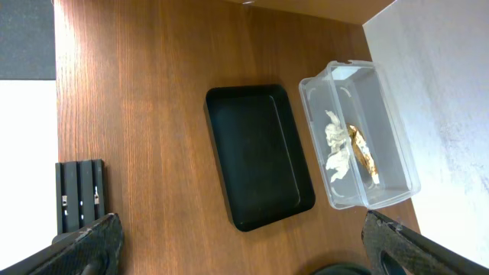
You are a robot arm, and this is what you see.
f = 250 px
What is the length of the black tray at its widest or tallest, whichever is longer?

11 in.

